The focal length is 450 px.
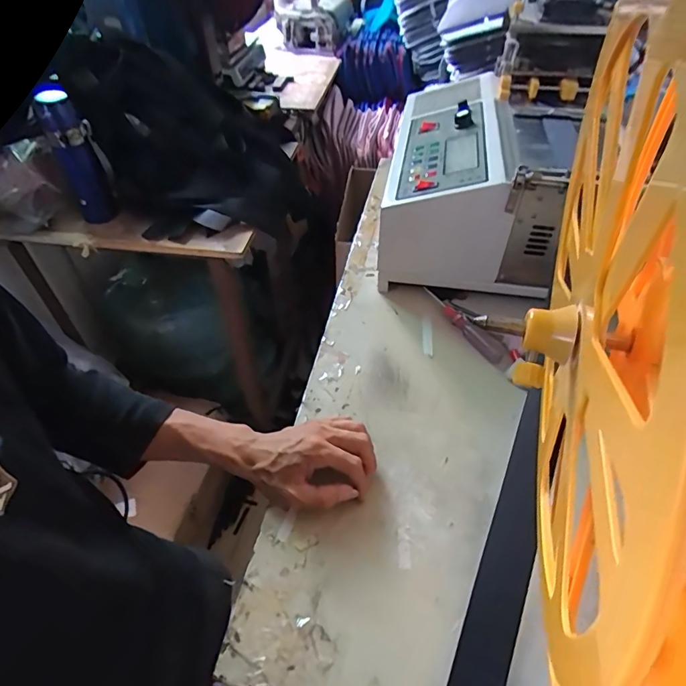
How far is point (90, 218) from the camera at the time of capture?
95.2cm

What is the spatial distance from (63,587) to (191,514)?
0.834 m

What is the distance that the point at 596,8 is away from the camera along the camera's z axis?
0.628 metres

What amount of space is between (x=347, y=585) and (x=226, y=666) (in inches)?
4.23

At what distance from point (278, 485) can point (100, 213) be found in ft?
2.670

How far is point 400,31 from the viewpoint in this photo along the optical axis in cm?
190.4

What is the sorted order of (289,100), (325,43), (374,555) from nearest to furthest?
(374,555) < (289,100) < (325,43)

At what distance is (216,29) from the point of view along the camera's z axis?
1.225 metres

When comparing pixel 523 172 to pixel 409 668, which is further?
pixel 523 172

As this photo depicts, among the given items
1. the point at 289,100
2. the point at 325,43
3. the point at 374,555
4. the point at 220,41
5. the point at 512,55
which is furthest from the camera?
the point at 325,43

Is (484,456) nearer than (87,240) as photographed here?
Yes

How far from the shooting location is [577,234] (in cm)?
32.7

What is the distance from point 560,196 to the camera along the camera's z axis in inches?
18.86

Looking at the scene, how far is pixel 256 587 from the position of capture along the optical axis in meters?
0.378

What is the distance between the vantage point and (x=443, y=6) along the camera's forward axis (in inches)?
68.81

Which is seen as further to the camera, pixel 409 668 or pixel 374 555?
pixel 374 555

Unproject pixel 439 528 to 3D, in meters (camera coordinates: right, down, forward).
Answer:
(0.089, 0.171, 0.412)

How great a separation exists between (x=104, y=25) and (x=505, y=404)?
1.187 m

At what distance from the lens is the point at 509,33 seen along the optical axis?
26.88 inches

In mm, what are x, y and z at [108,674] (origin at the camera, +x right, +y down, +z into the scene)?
(-162, 229, 309)

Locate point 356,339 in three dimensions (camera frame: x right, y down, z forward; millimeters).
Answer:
(18, -4, 578)

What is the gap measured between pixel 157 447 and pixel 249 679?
0.214m

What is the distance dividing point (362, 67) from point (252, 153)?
1268mm
